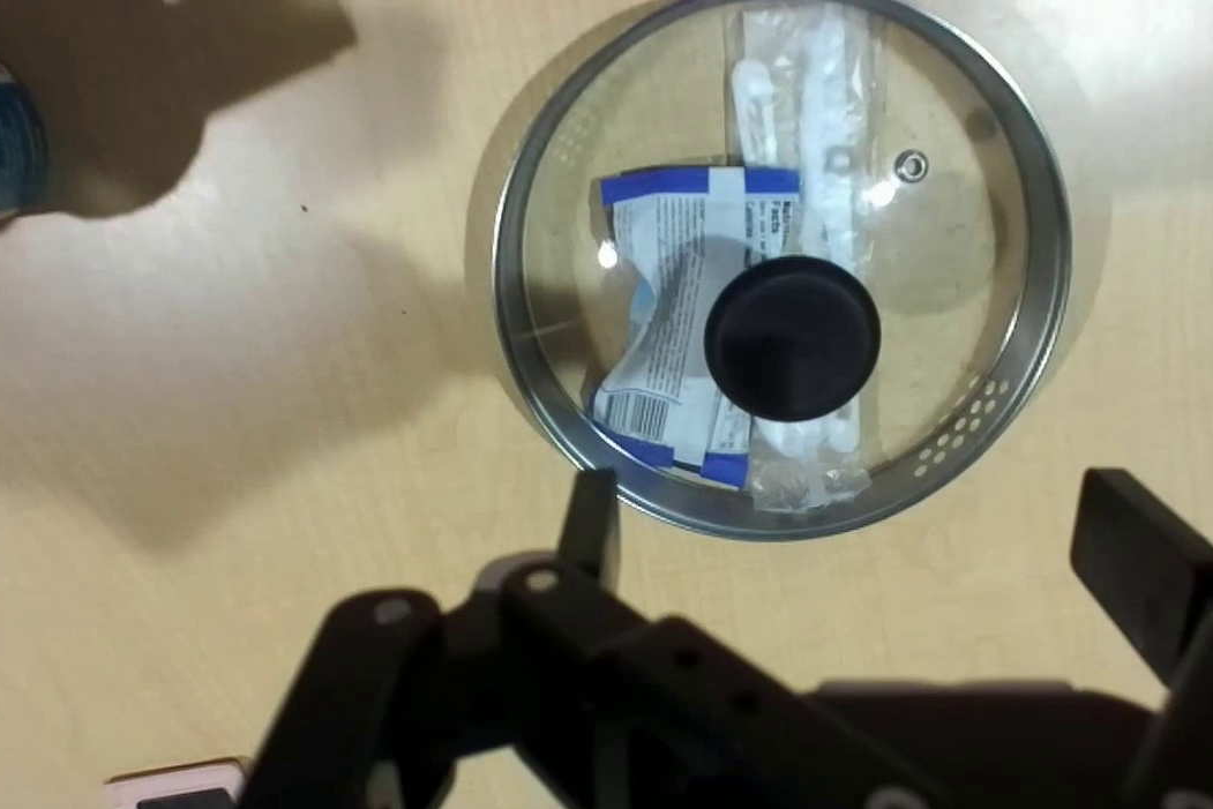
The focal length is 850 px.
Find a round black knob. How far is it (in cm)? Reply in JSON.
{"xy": [793, 330], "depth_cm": 25.5}
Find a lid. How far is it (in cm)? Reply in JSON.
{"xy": [787, 169], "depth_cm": 30.7}
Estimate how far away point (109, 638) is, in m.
0.413
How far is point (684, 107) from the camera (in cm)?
30.9
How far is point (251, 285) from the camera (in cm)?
34.0
